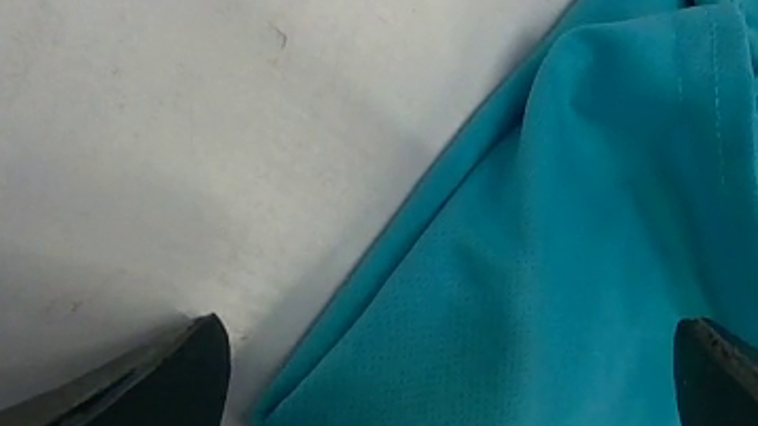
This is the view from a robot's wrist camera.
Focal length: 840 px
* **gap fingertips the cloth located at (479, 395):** 4.0 centimeters
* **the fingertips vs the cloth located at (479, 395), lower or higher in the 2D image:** higher
